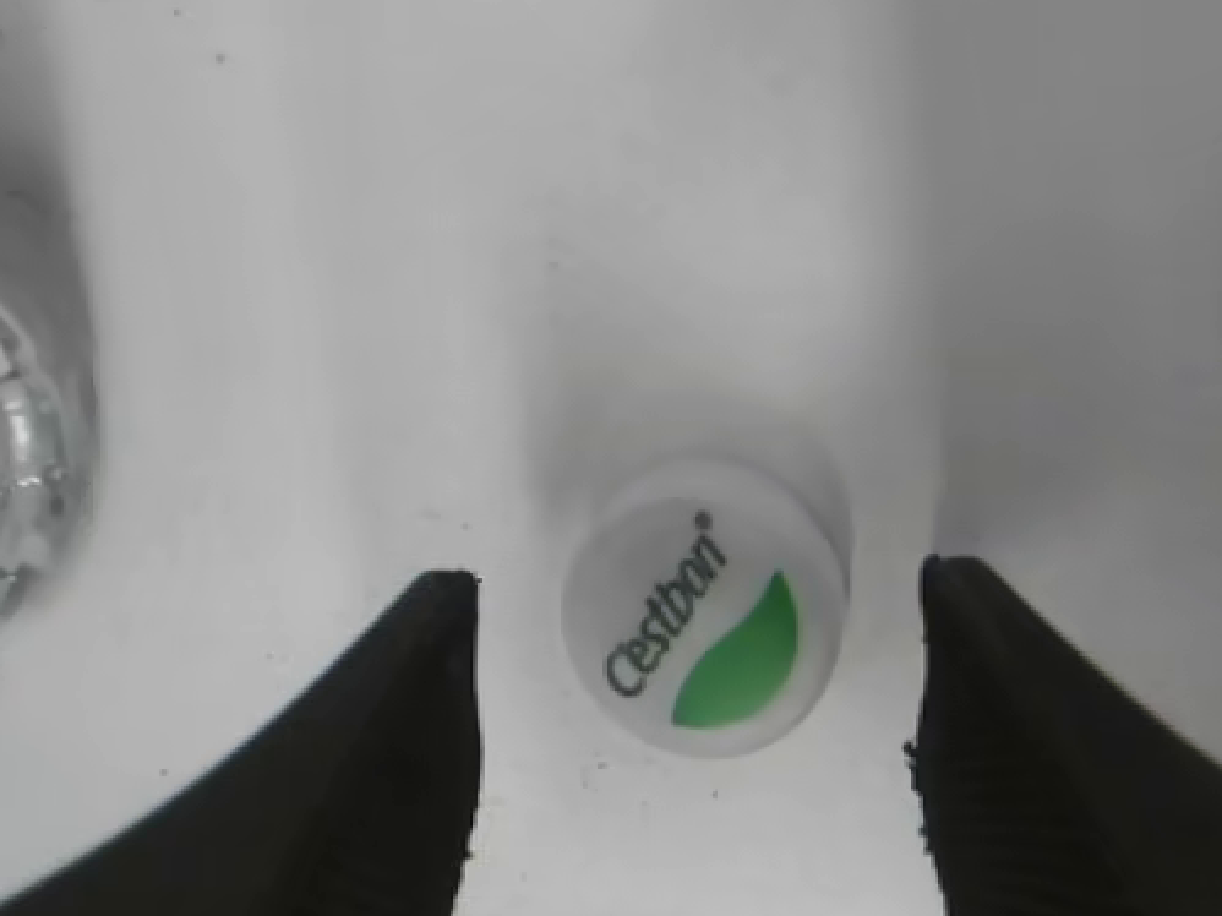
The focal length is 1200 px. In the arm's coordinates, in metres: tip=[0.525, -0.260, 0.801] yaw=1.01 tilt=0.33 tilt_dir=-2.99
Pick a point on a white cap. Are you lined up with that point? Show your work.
White cap: pixel (706, 615)
Spot straight below the gripper: (714, 634)
Offset right in the picture ≈ -0.001 m
Offset up in the picture ≈ 0.002 m
Picture right, in the arm's axes = (cos(yaw), sin(yaw)) = (cos(1.01), sin(1.01)) = (0.532, 0.847)
Picture up, in the arm's axes = (-sin(yaw), cos(yaw)) = (-0.847, 0.532)
Move = offset right · picture right + offset up · picture up = -0.001 · (0.532, 0.847) + 0.002 · (-0.847, 0.532) = (-0.002, 0.000) m
New position = tip + move = (0.525, -0.260) + (-0.002, 0.000) = (0.523, -0.260) m
Distance to move = √((-0.002)² + 0.000²) = 0.002 m
Lined up (within 0.02 m)? 0.002 < 0.02, so yes
